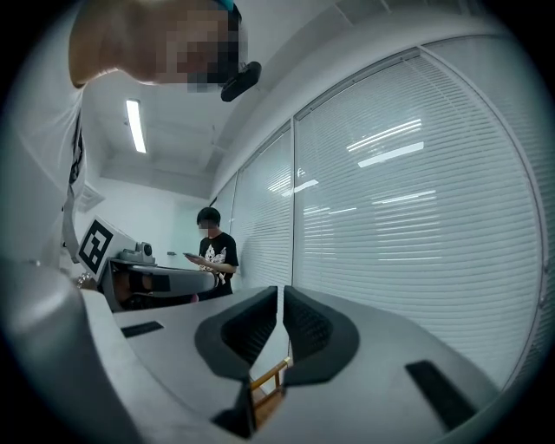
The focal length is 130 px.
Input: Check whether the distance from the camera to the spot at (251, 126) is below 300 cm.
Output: yes
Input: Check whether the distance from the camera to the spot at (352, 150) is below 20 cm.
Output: no
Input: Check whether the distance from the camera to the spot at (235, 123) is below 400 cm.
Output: yes
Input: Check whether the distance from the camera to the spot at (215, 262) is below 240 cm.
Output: yes
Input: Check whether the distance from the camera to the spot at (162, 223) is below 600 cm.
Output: yes
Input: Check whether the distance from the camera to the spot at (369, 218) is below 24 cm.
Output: no
